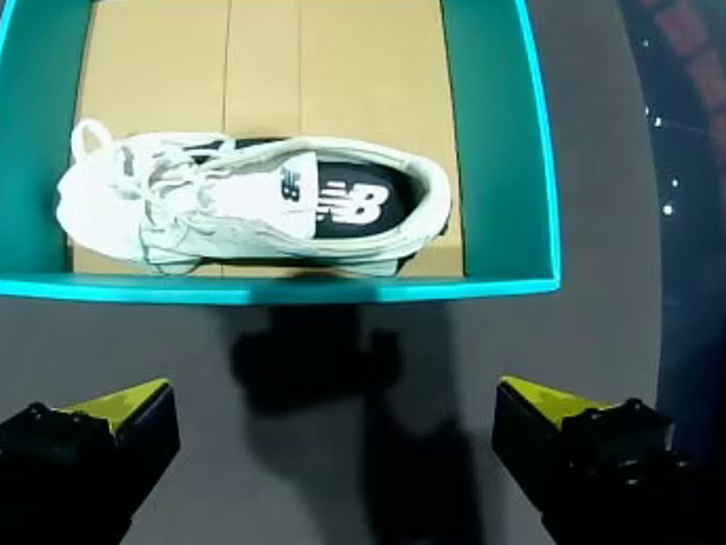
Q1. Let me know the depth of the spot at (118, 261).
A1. About 335 mm

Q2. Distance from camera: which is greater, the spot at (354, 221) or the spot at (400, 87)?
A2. The spot at (400, 87)

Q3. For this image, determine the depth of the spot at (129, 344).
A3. About 342 mm

